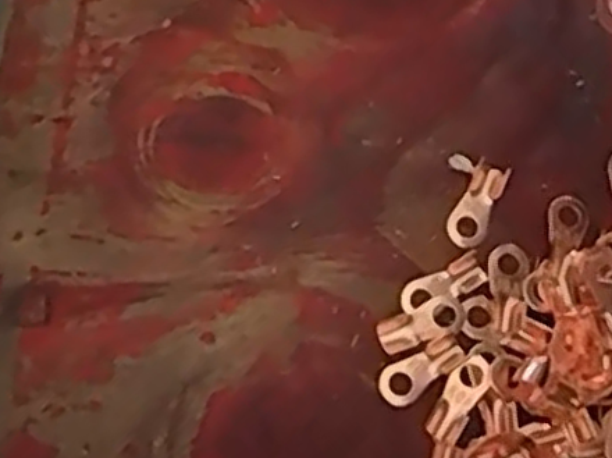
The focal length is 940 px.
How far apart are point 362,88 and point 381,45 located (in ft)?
0.051

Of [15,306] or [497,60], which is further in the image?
[497,60]

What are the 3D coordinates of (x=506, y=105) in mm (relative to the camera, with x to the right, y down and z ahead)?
(60, -37, 280)

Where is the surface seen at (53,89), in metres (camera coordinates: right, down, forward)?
(-0.073, -0.040, 0.273)

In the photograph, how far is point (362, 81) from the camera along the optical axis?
27.9 centimetres

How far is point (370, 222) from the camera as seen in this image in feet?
0.884

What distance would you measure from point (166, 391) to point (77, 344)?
27 mm

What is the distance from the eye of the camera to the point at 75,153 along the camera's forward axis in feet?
0.883

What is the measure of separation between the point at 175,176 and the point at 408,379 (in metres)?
0.086

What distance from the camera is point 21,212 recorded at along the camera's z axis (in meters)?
0.265

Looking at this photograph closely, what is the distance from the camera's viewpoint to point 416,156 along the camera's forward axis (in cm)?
27.5

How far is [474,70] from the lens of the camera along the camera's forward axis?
282 millimetres

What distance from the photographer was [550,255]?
26.7cm

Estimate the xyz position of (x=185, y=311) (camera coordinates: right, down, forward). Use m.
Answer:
(-0.033, 0.023, 0.260)

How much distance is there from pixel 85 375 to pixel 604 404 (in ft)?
0.459

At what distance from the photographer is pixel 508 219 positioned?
0.271 meters

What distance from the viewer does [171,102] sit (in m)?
0.275

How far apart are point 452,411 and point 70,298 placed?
108 millimetres

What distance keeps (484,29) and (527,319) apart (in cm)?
9.0
